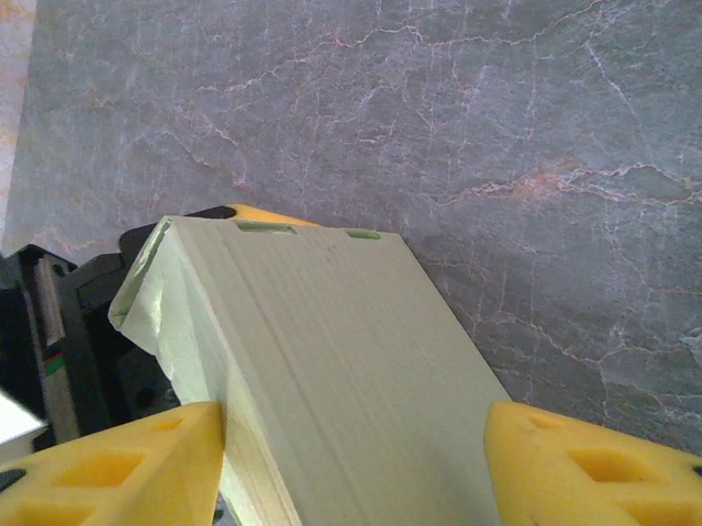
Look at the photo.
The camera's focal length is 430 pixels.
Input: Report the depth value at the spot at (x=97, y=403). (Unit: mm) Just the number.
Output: 117
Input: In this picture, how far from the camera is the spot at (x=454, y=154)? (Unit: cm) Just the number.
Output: 15.8
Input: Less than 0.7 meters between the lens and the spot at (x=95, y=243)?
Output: yes
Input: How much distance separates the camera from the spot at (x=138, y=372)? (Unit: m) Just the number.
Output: 0.124
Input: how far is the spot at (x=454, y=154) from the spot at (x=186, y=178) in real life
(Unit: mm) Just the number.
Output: 183
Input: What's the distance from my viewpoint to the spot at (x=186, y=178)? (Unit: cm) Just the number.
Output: 27.2
